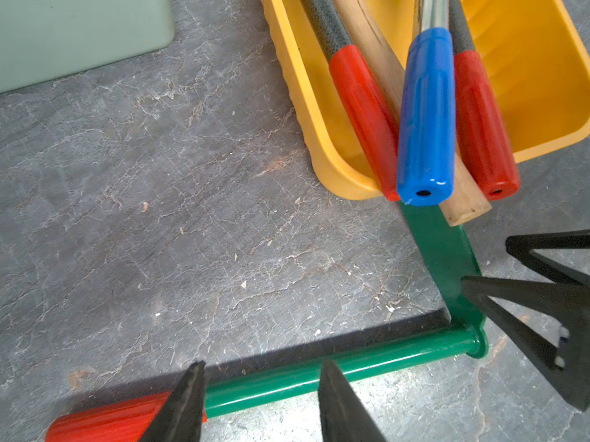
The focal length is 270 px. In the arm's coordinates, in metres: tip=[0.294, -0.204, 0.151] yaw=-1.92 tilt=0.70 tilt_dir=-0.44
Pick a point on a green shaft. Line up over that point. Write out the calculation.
Green shaft: pixel (370, 361)
Spot straight below the gripper: (247, 334)
Offset right in the picture ≈ 0.097 m
Offset up in the picture ≈ -0.019 m
Picture right, in the arm's axes = (cos(yaw), sin(yaw)) = (cos(-1.92), sin(-1.92)) = (-0.342, -0.940)
Picture up, in the arm's axes = (-sin(yaw), cos(yaw)) = (0.940, -0.342)
Move = offset right * picture right + offset up * picture up = 0.097 * (-0.342, -0.940) + (-0.019) * (0.940, -0.342) = (-0.051, -0.085) m
Target = tip + move = (0.294, -0.204) + (-0.051, -0.085) = (0.243, -0.289) m
Length of the move = sqrt((-0.051)^2 + (-0.085)^2) = 0.099 m
Already lined up (within 0.02 m)? 0.099 >= 0.02, so no
